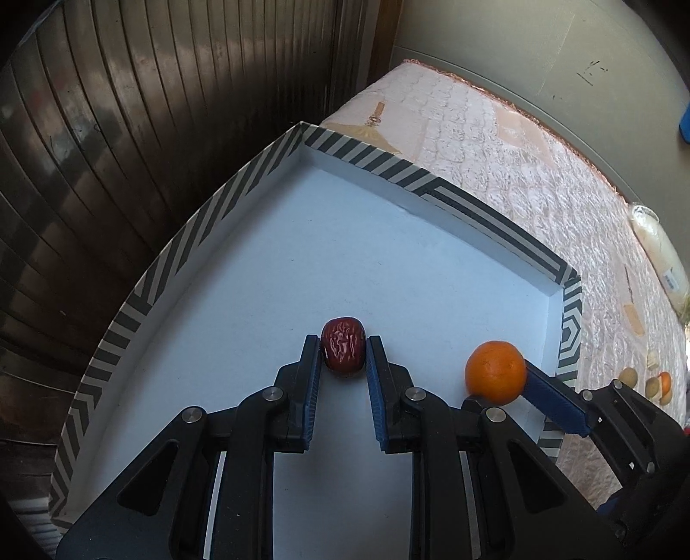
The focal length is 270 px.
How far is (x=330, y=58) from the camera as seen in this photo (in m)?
0.357

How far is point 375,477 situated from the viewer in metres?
0.104

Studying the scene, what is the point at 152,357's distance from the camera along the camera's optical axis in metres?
0.114

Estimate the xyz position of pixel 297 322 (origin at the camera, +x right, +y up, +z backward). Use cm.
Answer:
(-2.4, -2.2, -13.4)

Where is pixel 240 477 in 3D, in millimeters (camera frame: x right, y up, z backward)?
(-24, -45, -45)

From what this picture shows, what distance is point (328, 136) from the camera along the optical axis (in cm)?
16.2

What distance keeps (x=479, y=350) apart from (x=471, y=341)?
2.8 centimetres

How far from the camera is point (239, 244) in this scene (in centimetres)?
14.9

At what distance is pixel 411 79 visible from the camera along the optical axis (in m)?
0.306

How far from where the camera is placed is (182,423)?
0.060 meters

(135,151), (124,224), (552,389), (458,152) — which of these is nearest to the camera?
(552,389)

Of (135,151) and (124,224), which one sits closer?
(135,151)

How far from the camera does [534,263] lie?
14.9 cm

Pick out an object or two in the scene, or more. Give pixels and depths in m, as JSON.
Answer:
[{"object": "tray", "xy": [241, 207], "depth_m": 0.149}, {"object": "orange", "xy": [496, 372], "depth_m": 0.100}, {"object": "red date", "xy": [344, 352], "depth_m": 0.114}]

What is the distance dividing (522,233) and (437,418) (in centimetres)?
13.2

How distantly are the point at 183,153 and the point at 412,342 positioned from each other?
0.261m

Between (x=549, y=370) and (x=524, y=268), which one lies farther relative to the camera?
(x=524, y=268)

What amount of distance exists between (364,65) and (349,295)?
22.83 inches
